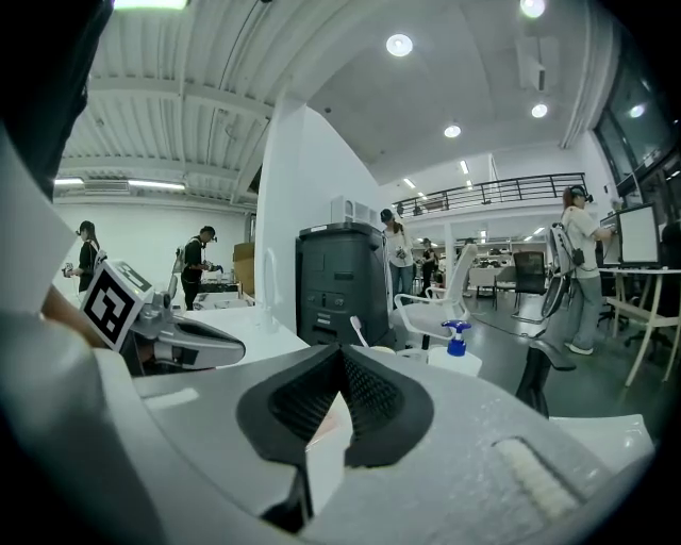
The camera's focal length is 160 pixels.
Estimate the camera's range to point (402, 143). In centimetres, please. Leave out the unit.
460.4
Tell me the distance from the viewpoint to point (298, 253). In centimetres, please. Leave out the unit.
116.2
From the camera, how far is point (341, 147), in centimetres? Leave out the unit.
258.7
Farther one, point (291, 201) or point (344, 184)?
point (344, 184)
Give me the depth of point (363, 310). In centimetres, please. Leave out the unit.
91.4
